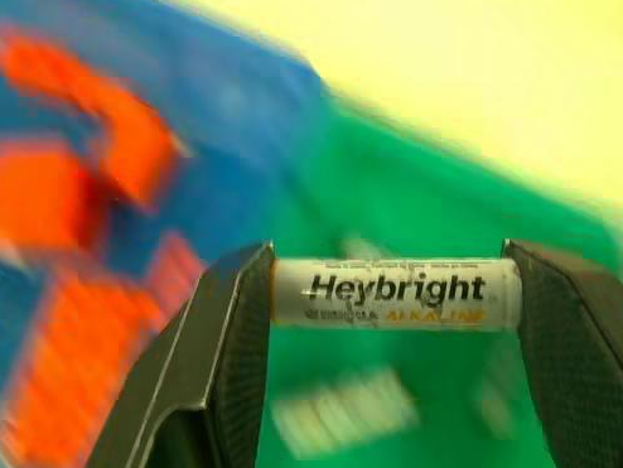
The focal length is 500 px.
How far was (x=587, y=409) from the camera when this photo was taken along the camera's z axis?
0.221 feet

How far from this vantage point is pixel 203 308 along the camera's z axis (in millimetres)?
72

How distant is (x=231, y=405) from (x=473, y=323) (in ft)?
0.167

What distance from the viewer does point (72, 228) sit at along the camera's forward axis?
0.174 metres

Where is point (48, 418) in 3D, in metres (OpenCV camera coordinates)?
(-0.087, 0.061, 0.166)

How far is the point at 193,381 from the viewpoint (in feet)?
0.203

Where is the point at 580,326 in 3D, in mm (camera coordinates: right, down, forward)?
(37, 13, 68)

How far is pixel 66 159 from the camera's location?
182 mm

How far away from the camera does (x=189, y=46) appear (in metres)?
0.188

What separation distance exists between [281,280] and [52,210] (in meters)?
0.116

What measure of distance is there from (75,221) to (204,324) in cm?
12.8

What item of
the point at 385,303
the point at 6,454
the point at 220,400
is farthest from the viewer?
the point at 6,454

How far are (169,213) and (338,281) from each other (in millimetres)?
108

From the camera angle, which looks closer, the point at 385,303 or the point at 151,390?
the point at 151,390

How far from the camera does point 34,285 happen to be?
0.580ft

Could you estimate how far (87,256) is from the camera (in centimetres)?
17.7

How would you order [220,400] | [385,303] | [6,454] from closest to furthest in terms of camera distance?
[220,400] < [385,303] < [6,454]

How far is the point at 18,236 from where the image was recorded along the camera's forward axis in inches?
6.72

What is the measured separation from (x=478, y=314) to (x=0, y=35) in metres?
0.208

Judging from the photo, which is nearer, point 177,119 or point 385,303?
point 385,303

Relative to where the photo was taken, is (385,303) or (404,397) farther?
(404,397)

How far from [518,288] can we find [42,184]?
6.35 inches

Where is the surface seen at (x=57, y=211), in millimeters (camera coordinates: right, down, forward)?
(-89, -8, 174)
